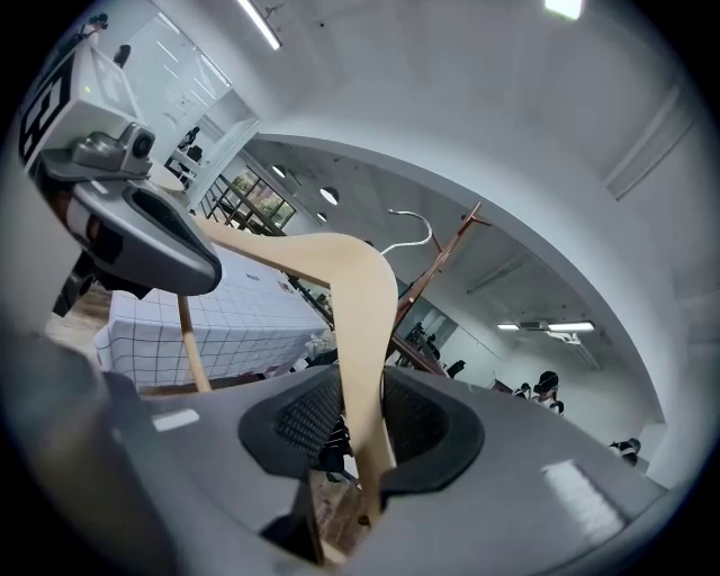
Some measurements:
Q: What's the distance to pixel (235, 146) from the camera position? (in meters) Reply in plain English.
A: 1.731m.
Q: Out of pixel (333, 218) and pixel (362, 324), which is closer in? Reply in plain English.
A: It's pixel (362, 324).
Q: Is the camera more than 0.17m away from pixel (376, 431)? (Y/N)
A: N
Q: Can you tell me whether pixel (361, 371) or pixel (253, 370) is closer to the camera? Reply in plain English.
A: Pixel (361, 371) is in front.
Q: What is the distance between the camera and pixel (466, 248)? (in meters) Reply in plain English.
A: Its depth is about 3.065m.
